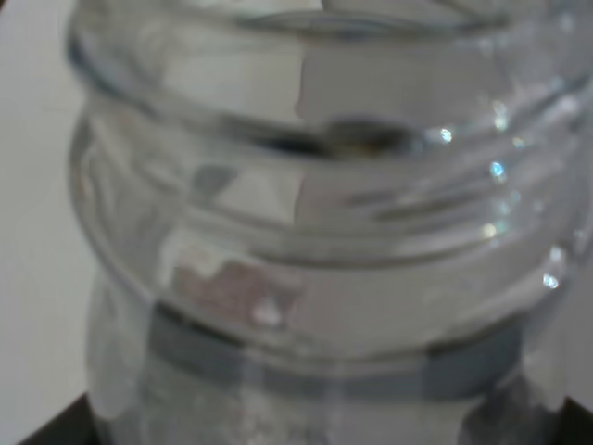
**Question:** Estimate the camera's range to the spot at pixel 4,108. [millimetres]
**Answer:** The depth is 239 mm.

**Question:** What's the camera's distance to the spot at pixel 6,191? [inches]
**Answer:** Somewhere near 9.8 in.

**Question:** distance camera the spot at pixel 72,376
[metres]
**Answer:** Estimated at 0.306 m.

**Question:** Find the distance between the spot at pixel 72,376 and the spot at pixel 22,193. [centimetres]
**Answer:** Close to 10.8 cm.

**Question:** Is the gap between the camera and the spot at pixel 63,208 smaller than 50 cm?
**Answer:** yes

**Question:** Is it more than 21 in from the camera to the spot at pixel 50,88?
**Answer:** no

